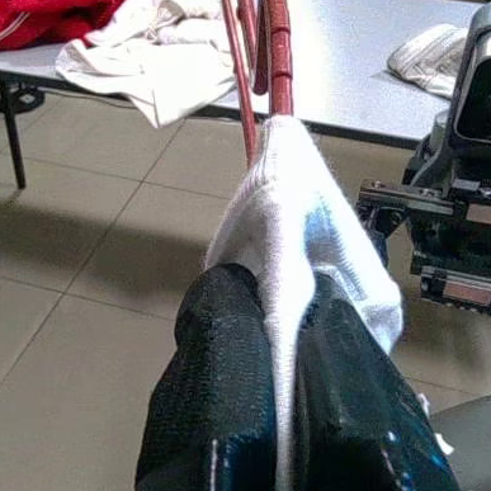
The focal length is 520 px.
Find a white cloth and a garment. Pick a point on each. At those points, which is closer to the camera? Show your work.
White cloth: pixel (289, 225), depth ≈ 7.8 cm
Garment: pixel (428, 60), depth ≈ 74.4 cm
Depths: 7.8 < 74.4
Answer: white cloth
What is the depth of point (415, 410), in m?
0.063
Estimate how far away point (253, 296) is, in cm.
7.7
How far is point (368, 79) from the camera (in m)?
0.757
